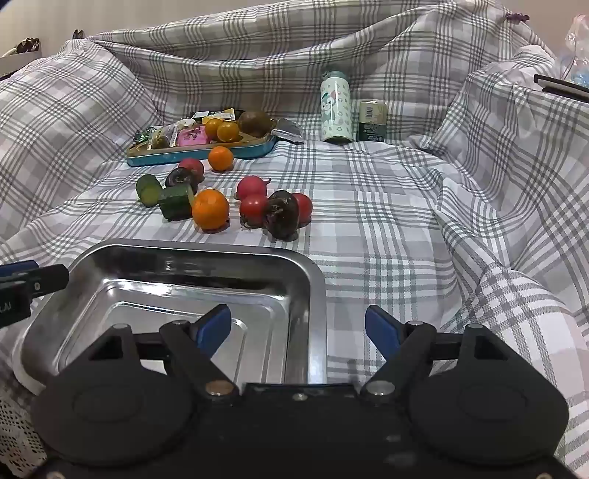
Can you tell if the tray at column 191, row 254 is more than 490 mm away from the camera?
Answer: No.
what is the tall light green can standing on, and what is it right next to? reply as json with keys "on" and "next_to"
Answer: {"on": "plaid cloth", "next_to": "shorter dark green can or jar"}
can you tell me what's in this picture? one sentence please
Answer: a black and blue robot gripper is in front of a plaid cloth with an empty metal tray, some scattered fruit and veg, a smaller tray of colorful items, and a couple of cans or jars at the back.
